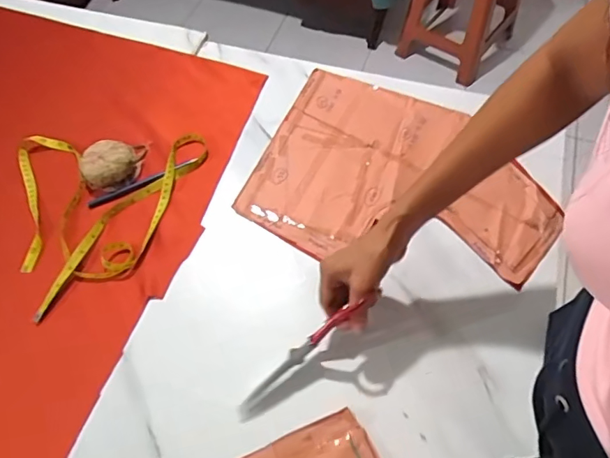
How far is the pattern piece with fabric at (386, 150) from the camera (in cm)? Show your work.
Opposite edges: (267, 145), (558, 237)
Physical size ≈ 42.7 cm
Size in the image = √((558 − 267)² + (237 − 145)²) = 305 px
Focal length ≈ 480 px
Depth = focal length × physical size / size in the image = 480 × 42.7 / 305 = 67.2 cm
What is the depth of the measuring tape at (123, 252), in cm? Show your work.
Opposite edges: (18, 152), (208, 152)
Physical size ≈ 26.3 cm
Size in the image = 208 − 18 = 190 px
Depth = focal length × physical size / size in the image = 480 × 26.3 / 190 = 66.4 cm
